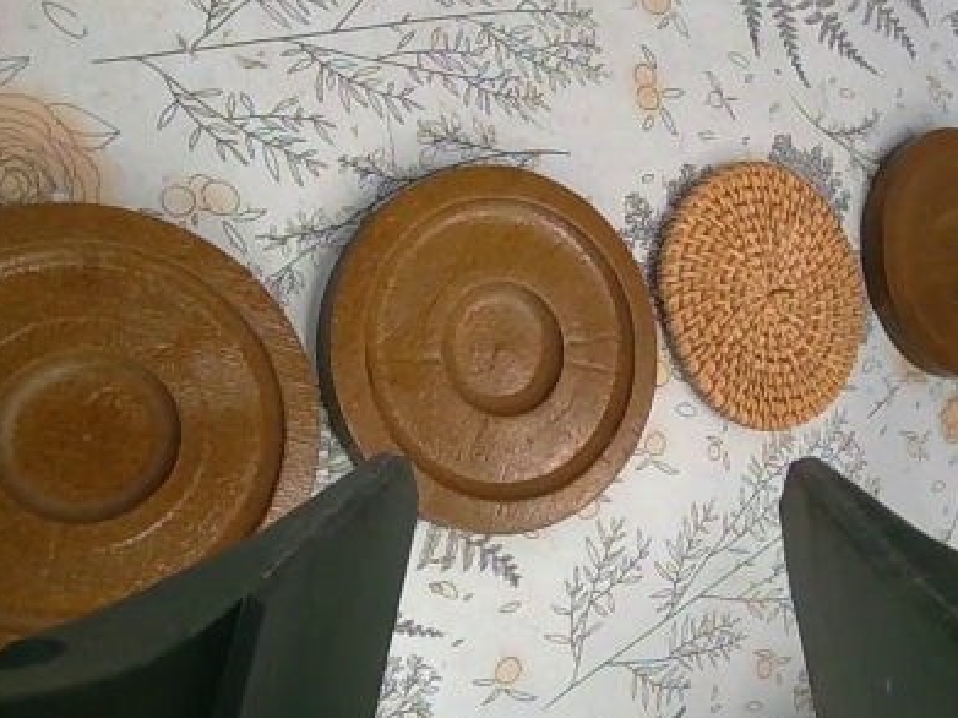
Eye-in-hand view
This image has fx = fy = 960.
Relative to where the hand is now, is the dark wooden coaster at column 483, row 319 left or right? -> From what I can see, left.
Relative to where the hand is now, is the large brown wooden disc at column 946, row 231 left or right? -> From what I can see, right.
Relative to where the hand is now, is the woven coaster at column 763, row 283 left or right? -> From what I can see, right.
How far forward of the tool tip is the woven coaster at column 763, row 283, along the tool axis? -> 0.164 meters along the approach axis.
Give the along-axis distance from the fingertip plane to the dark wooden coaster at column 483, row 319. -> Something like 0.109 meters.
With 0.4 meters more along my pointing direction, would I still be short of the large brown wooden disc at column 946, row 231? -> No
